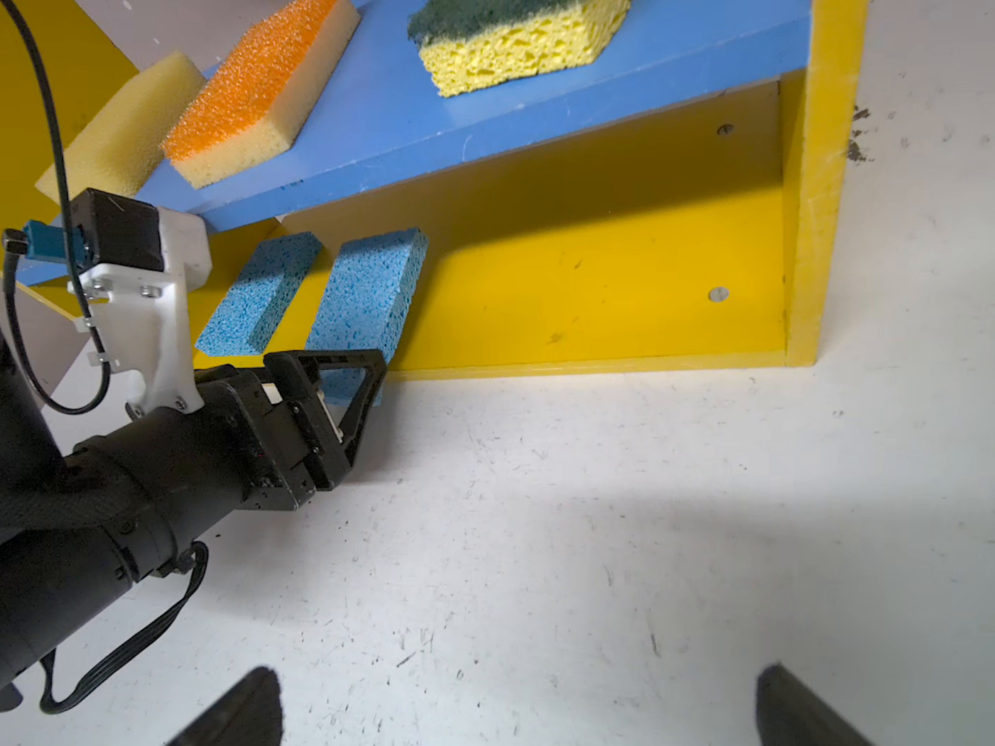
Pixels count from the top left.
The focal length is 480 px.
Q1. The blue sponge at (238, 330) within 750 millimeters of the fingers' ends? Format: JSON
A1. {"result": true}

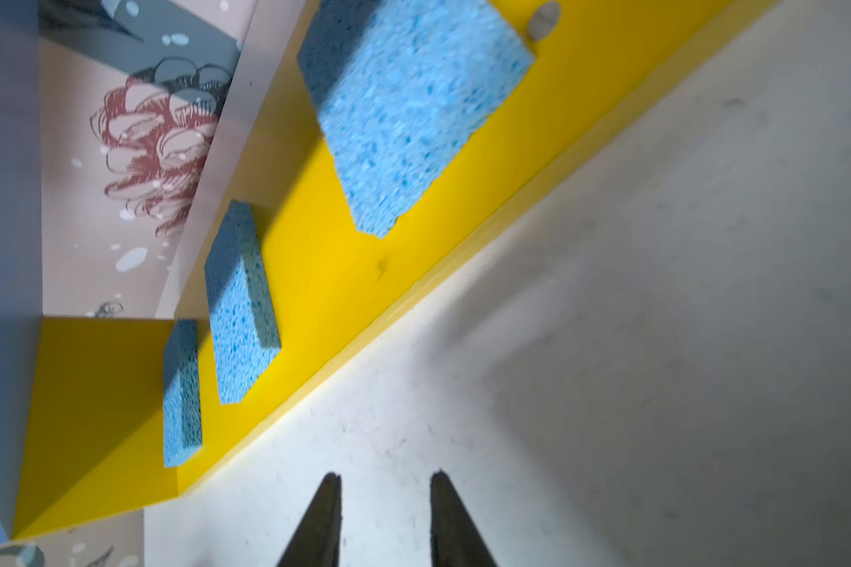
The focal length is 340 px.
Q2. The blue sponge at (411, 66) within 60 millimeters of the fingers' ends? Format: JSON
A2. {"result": false}

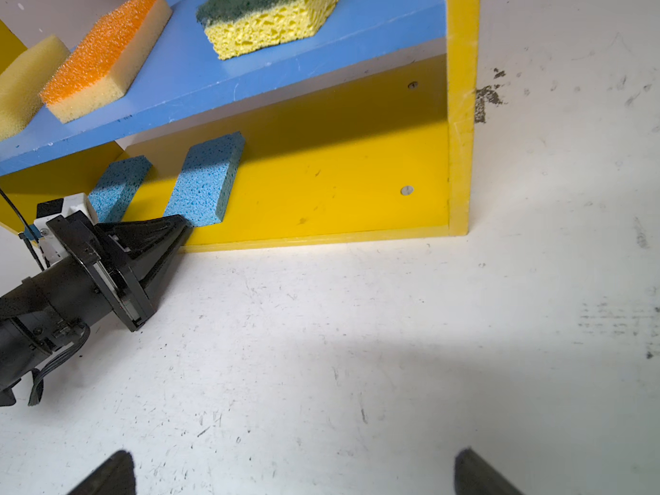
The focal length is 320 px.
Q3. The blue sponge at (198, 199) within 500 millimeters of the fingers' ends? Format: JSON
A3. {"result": true}

